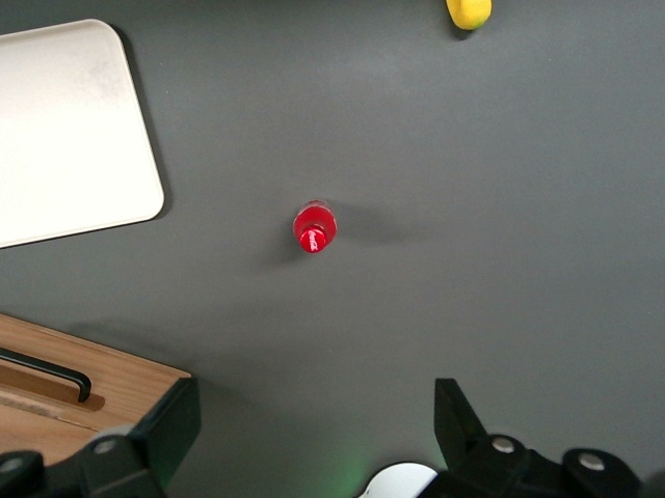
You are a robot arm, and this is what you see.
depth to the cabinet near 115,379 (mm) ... 565
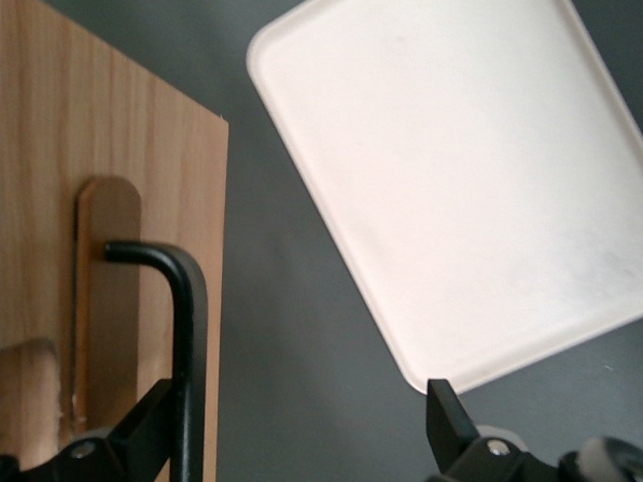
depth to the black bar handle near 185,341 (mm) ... 135
